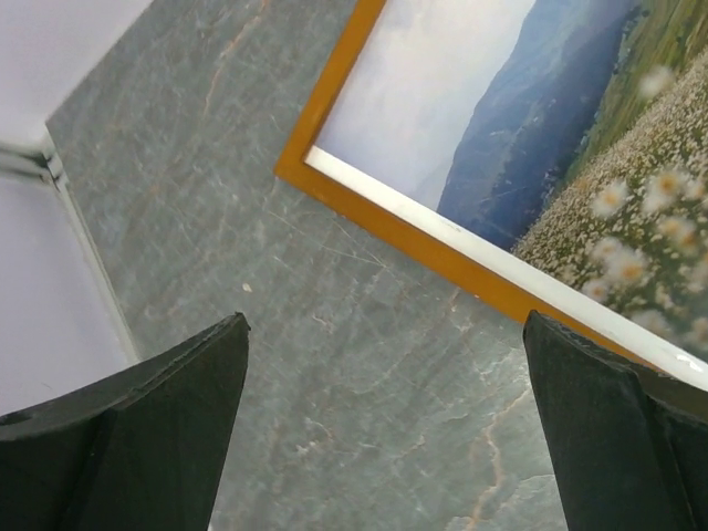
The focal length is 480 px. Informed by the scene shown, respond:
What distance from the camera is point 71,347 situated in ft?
1.75

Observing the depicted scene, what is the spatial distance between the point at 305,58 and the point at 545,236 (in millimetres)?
263

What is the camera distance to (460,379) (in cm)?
34.9

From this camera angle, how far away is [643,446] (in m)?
0.08

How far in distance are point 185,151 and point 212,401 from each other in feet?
1.36

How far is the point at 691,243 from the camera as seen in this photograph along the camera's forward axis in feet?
0.92

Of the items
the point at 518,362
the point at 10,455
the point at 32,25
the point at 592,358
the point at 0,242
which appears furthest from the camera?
the point at 0,242

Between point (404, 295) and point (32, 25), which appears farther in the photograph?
point (32, 25)

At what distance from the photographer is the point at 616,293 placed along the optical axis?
29.7 cm

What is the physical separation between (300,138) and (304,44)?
0.298 ft

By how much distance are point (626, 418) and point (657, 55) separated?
304 mm

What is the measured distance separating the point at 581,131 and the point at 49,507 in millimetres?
337

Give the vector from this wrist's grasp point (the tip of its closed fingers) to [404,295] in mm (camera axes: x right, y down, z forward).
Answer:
(29, 5, 225)

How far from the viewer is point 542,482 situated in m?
0.32

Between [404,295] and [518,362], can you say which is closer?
[518,362]

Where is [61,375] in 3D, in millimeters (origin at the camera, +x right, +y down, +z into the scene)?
(-294, 111, 505)

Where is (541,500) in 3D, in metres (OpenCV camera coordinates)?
(0.129, 0.162, 0.318)

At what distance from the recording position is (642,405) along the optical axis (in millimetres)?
78

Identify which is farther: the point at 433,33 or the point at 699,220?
the point at 433,33

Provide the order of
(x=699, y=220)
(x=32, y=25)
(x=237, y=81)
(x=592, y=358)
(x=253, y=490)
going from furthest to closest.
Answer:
(x=32, y=25) > (x=237, y=81) > (x=253, y=490) > (x=699, y=220) > (x=592, y=358)

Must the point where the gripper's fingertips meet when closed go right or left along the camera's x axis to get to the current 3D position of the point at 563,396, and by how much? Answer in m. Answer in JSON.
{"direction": "right", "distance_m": 0.041}

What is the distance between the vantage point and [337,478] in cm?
39.1

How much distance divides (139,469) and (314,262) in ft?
1.07

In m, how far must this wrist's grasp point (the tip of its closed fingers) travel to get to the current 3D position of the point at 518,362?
0.22

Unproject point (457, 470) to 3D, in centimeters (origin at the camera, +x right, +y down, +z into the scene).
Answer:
(7.6, 15.2, 34.7)

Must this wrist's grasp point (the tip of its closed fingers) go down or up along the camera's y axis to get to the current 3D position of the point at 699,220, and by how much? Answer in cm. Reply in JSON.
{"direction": "up", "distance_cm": 4.7}

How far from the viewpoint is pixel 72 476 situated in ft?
0.23
